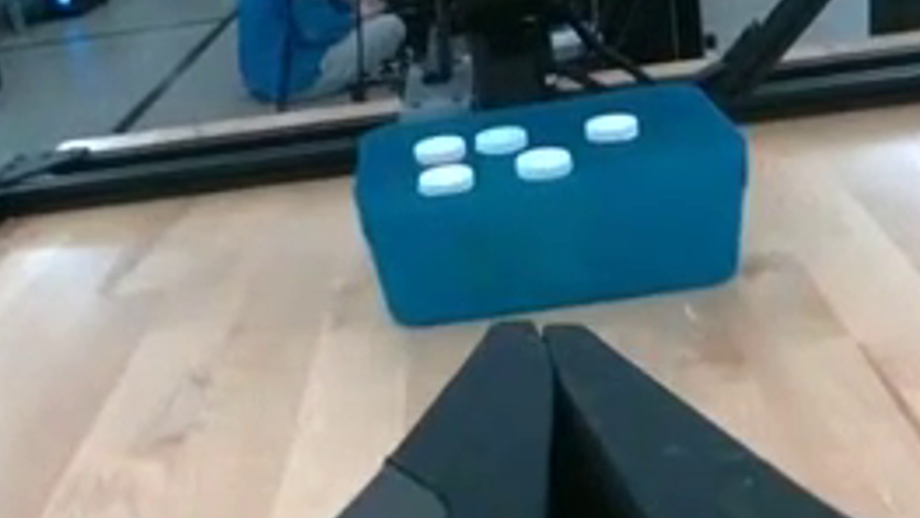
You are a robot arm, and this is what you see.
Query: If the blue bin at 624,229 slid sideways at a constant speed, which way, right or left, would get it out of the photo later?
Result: left
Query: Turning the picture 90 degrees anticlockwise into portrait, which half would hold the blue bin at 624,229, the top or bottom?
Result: top
